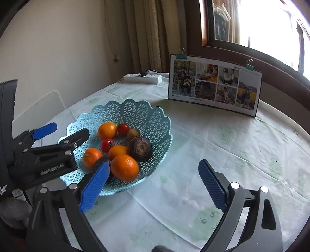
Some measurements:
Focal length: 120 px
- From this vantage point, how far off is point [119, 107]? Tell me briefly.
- 269 mm.
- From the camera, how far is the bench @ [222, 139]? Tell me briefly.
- About 225 mm.
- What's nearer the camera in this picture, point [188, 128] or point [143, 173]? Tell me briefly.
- Pretty sure it's point [143, 173].
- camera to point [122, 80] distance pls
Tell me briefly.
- The camera is 572 mm from point [122, 80].
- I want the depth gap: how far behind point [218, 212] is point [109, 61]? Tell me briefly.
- That's about 599 mm.
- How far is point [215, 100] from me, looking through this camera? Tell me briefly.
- About 311 mm.
